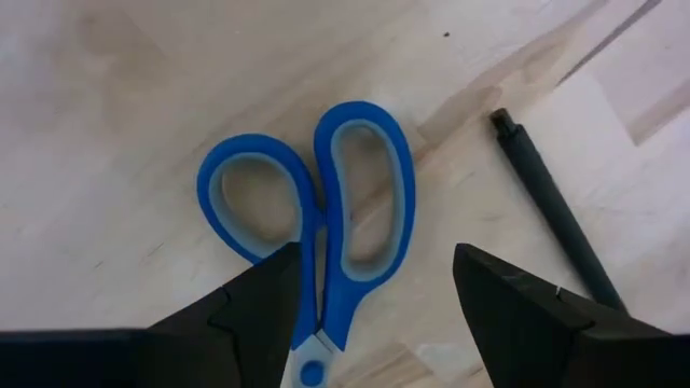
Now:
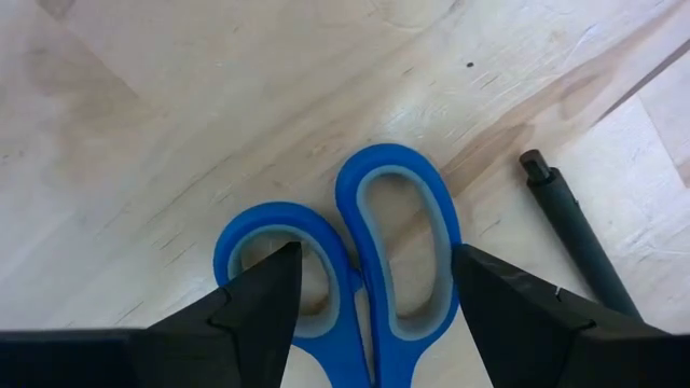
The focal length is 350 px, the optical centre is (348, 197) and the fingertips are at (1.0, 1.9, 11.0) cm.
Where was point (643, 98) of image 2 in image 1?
[593, 67]
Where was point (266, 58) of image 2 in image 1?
[275, 26]
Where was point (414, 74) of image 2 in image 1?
[398, 42]
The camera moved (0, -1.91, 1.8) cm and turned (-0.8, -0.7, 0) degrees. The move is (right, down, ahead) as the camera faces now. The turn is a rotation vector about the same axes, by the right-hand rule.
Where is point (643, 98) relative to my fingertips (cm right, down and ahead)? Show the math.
In image 1: (593, 67)
Lens distortion: small
Corrected for the turn = (593, 67) rotated by (0.8, 0.7, 0) degrees = (601, 60)
Disparity in x = 601 - 643 = -42 px
Pixels from centre = 601 - 348 = 253 px
Depth = (focal length * move right - pixels from centre * move ahead) / disparity = (350 * 0 - 253 * 1.8) / (-42) = (0 - 455.4) / (-42) = -455.4 / (-42) = 10.8 cm
Right of the camera = (x - centre x) * depth / focal length = (643 - 348) * 10.8 / 350 = 9.1 cm
Down from the camera = (y - centre y) * depth / focal length = (98 - 197) * 10.8 / 350 = -3.1 cm
From the fingertips = (right, down, depth) - fingertips = (9.1, -3.1, 10.8) - (1.0, 1.9, 11.0) = (8.1, -5.0, -0.2) cm
Between the fingers? no
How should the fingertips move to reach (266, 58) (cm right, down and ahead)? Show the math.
In image 1: (275, 26)
Lens distortion: small
Corrected for the turn = (275, 26) rotated by (0.8, 0.7, 0) degrees = (279, 20)
Disparity in y = 20 - 58 = -38 px
Pixels from centre = 20 - 197 = -177 px
Depth = (focal length * move down - pixels from centre * move ahead) / disparity = (350 * (-1.91) - (-177) * 1.8) / (-38) = (-668.5 - (-318.6)) / (-38) = -349.9 / (-38) = 9.2 cm
Right of the camera = (x - centre x) * depth / focal length = (266 - 348) * 9.2 / 350 = -2.2 cm
Down from the camera = (y - centre y) * depth / focal length = (58 - 197) * 9.2 / 350 = -3.7 cm
From the fingertips = (right, down, depth) - fingertips = (-2.2, -3.7, 9.2) - (1.0, 1.9, 11.0) = (-3.2, -5.6, -1.8) cm
Between the fingers? no
